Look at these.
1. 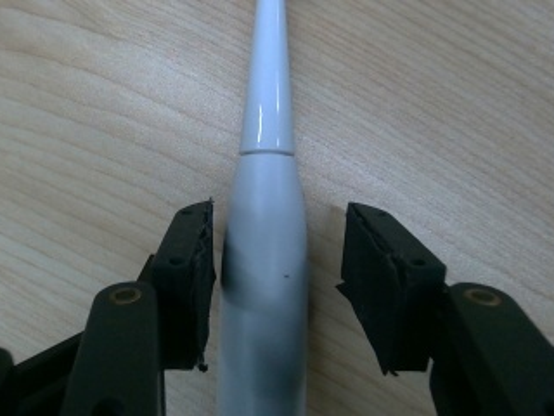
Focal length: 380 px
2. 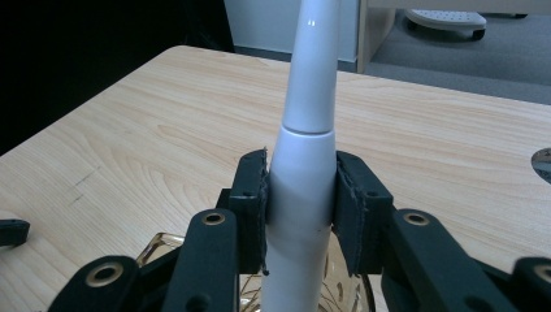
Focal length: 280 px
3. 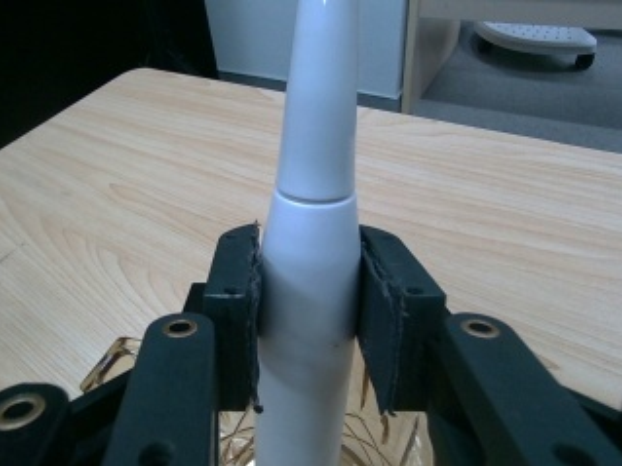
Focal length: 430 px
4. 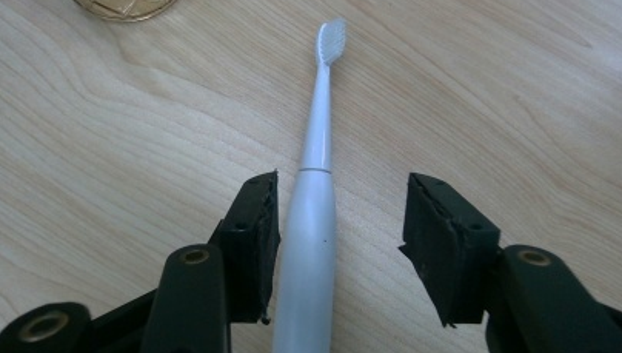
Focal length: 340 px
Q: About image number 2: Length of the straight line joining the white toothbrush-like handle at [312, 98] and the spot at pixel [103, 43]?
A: Approx. 126.4 centimeters.
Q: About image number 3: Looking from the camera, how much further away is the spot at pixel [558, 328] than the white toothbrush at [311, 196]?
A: Approx. 14.1 centimeters.
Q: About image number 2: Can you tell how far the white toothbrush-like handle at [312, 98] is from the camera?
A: Approx. 8.1 centimeters.
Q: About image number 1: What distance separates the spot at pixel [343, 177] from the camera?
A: Approx. 11.8 centimeters.
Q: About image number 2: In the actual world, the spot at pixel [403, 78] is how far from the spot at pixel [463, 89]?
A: Approx. 24.5 centimeters.
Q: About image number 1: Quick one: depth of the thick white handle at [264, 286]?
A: Approx. 8.3 centimeters.
